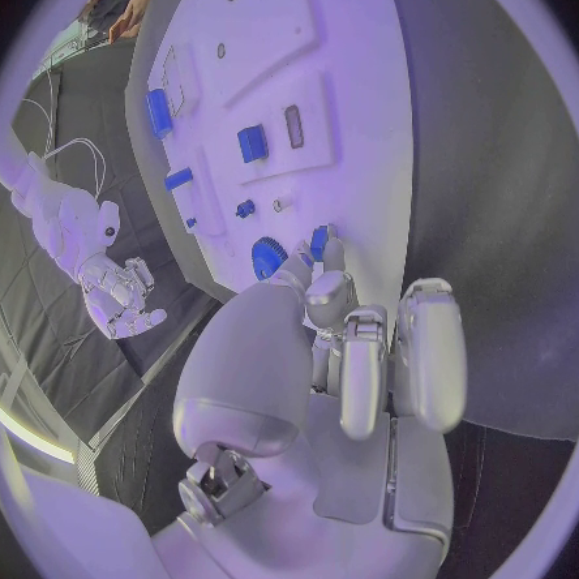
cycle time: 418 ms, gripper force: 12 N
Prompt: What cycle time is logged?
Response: The logged cycle time is 418 ms.

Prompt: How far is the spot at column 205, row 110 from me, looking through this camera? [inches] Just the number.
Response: 5.8

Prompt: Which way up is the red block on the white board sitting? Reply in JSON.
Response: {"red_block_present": false, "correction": "The blocks on the white board are blue, not red."}

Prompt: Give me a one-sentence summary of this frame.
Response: A robot hand reaches over a white board holding blue blocks and gear-like parts, with another robot hand off to the left over dark fabric.

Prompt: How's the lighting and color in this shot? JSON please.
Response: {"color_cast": "purple", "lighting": "board is brightly lit, the fabric around it is dark"}

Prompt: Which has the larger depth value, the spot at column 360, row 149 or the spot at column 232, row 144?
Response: spot at column 232, row 144

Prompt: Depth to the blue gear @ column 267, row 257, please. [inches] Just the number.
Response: 7.5

